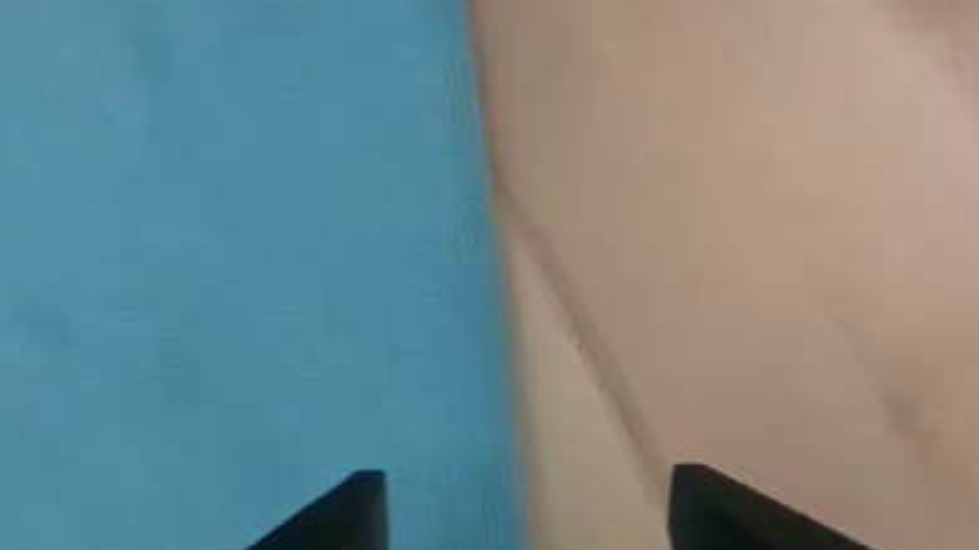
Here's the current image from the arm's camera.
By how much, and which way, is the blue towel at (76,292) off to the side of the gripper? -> 93 millimetres left
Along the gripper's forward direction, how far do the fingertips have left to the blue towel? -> about 77 millimetres
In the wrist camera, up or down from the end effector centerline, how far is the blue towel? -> 9 millimetres up
